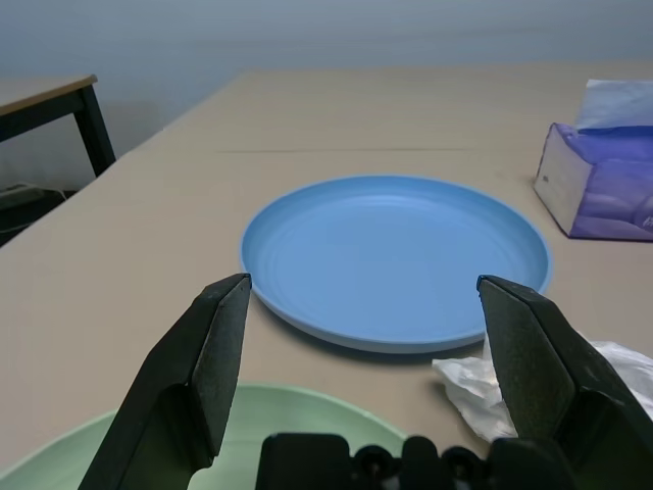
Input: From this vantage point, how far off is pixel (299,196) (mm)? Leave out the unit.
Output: 325
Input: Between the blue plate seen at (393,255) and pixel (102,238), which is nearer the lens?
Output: blue plate seen at (393,255)
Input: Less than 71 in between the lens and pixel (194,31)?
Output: yes
